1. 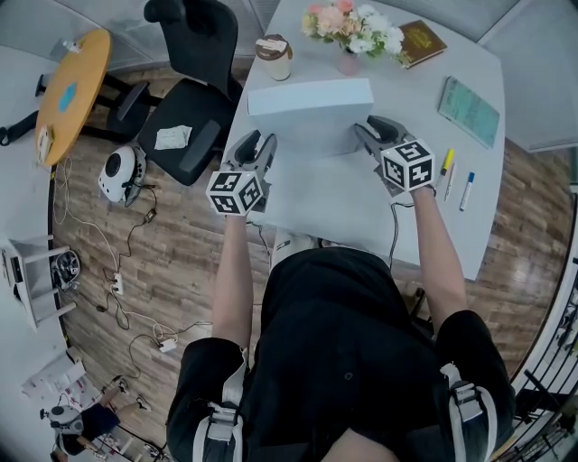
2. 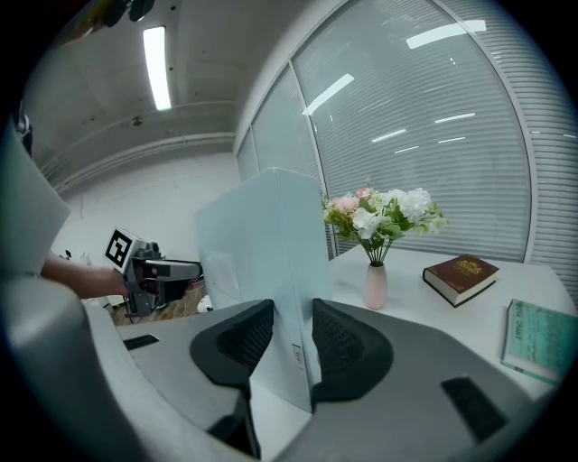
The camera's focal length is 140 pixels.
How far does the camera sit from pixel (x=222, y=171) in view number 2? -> about 2.62 metres
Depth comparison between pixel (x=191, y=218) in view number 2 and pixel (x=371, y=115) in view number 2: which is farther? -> pixel (x=191, y=218) in view number 2
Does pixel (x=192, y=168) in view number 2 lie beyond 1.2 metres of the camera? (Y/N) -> Y
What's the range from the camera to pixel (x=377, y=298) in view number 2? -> about 0.30 metres
